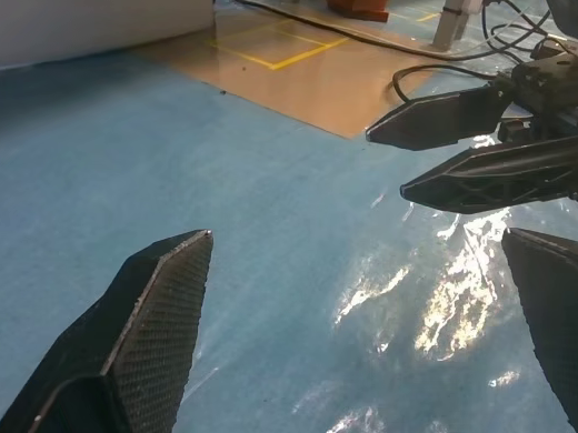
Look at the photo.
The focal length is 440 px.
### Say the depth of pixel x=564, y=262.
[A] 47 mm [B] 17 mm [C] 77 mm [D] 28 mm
C

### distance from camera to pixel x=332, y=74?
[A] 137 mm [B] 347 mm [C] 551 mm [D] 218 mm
C

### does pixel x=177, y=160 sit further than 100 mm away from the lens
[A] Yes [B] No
A

